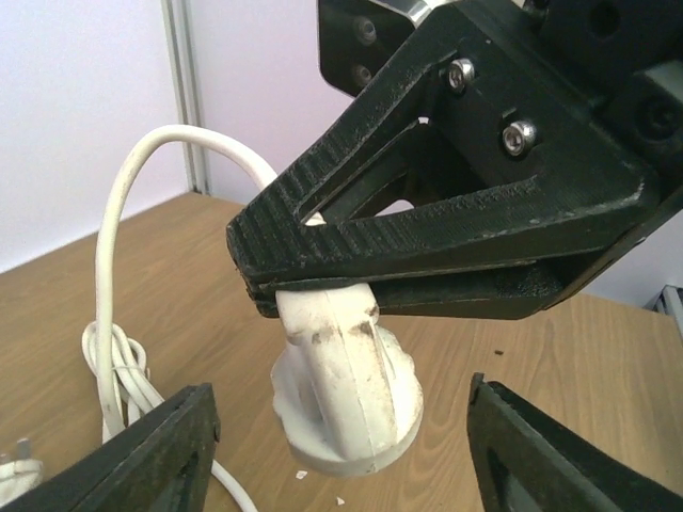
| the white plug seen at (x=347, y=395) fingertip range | 0.7 inches |
